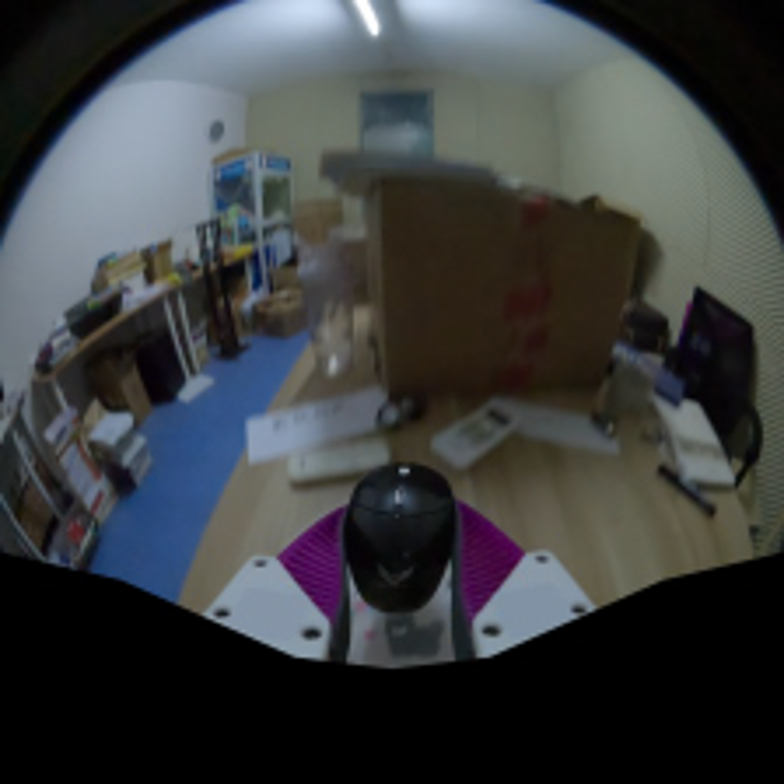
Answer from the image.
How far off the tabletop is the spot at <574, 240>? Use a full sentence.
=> Measured up from the tabletop, the spot at <574, 240> is at 10 in.
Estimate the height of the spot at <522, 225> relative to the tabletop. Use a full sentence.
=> Measured up from the tabletop, the spot at <522, 225> is at 11 in.
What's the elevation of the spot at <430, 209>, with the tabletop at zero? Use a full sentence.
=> The spot at <430, 209> is 11 in above the tabletop.
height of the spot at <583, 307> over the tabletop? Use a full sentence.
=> Measured up from the tabletop, the spot at <583, 307> is at 6 in.
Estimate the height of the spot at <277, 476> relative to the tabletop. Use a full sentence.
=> Measured up from the tabletop, the spot at <277, 476> is at 0 in.
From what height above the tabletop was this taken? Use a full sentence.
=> The camera is 11 in above the tabletop.
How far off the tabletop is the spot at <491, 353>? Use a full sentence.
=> Relative to the tabletop, the height of the spot at <491, 353> is 3 in.
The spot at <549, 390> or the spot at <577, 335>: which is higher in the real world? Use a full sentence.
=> The one that's higher is the spot at <577, 335>.
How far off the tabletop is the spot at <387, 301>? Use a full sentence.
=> Measured up from the tabletop, the spot at <387, 301> is at 6 in.
